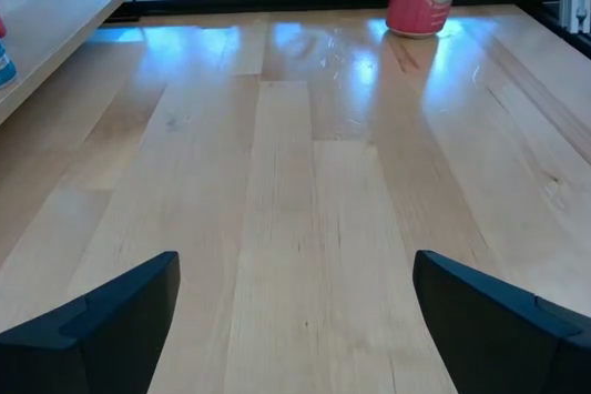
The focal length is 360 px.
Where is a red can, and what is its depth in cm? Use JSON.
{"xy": [425, 20], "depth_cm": 38.5}
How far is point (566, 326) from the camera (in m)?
0.061
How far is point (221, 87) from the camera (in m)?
0.348
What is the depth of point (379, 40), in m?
0.409
